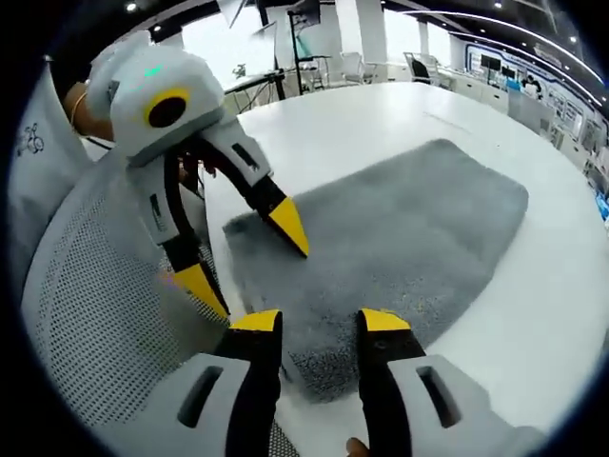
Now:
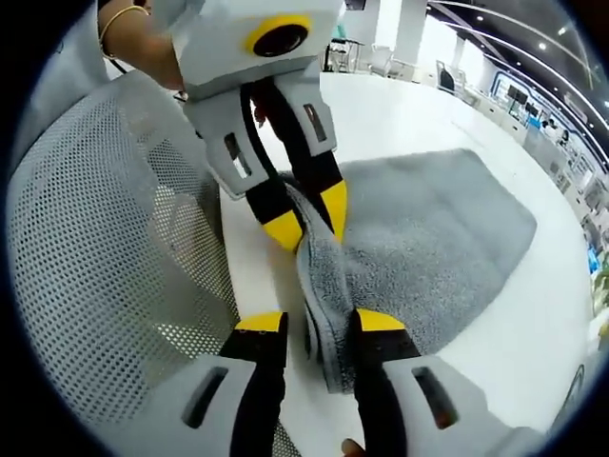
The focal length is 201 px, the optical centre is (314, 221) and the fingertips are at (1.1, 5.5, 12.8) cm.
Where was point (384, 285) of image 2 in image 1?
[352, 298]
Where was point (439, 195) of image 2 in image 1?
[410, 197]
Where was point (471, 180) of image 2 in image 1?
[445, 170]
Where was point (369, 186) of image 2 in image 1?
[336, 205]
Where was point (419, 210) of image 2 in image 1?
[389, 218]
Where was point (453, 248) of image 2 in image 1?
[428, 248]
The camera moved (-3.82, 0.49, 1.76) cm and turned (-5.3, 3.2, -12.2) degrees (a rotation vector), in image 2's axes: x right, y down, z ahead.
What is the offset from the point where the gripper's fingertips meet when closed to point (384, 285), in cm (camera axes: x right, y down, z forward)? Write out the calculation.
Same point in image 1: (352, 298)
Lens distortion: small
Without the rotation = (352, 298) rotated by (5.3, -3.2, 12.2) degrees = (325, 282)
Shift in x = 325 − 384 = -59 px
Pixels from centre = 325 − 314 = 11 px
Depth = (focal length × move right − pixels from centre × move ahead) / shift = (201 × (-3.82) − 11 × 1.76) / (-59) = (-767.82 − 19.36) / (-59) = -787.18 / (-59) = 13.3 cm
Right of the camera ≈ 4.9 cm
Down from the camera ≈ 4.6 cm
From the fingertips = (right, down, depth) − fingertips = (4.9, 4.6, 13.3) − (1.1, 5.5, 12.8) = (3.8, -0.9, 0.5) cm
Between the fingers? maybe
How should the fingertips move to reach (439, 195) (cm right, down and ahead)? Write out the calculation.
Same point in image 1: (410, 197)
Lens distortion: too large to triangulate
Estimated depth ≈ 19.1 cm
Right of the camera ≈ 13.7 cm
Down from the camera ≈ -2.9 cm
From the fingertips = (right, down, depth) − fingertips = (13.7, -2.9, 19.1) − (1.1, 5.5, 12.8) = (12.6, -8.4, 6.3) cm
Between the fingers? no
